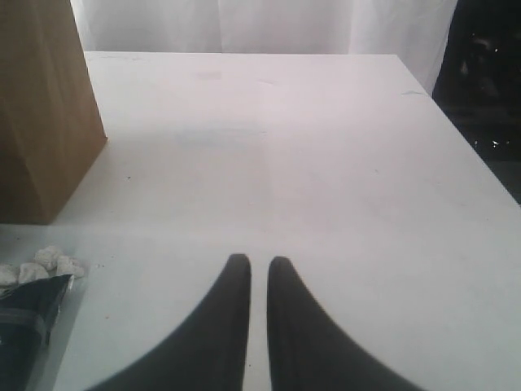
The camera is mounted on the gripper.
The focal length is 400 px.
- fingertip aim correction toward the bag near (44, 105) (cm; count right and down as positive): [-17.8, -1.0]
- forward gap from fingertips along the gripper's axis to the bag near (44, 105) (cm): 24.2
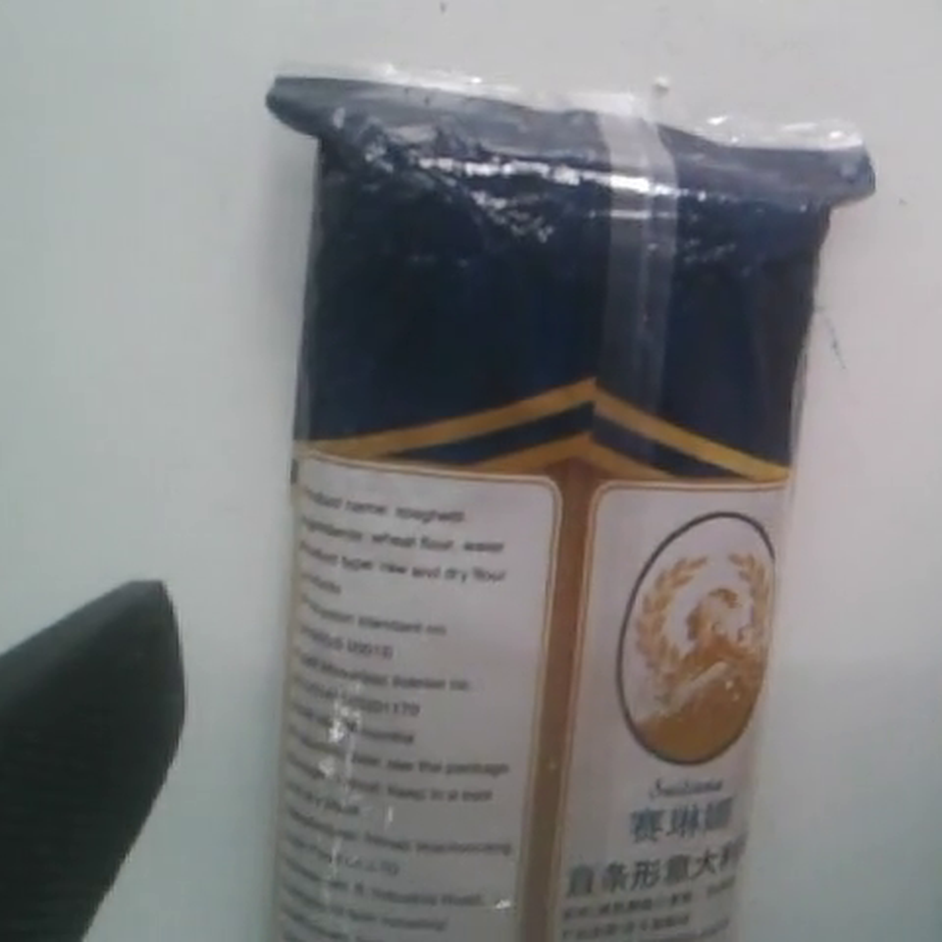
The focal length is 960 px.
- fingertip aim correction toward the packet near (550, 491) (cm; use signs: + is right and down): [-0.5, -1.2]
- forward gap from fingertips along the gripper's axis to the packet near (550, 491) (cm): 3.1
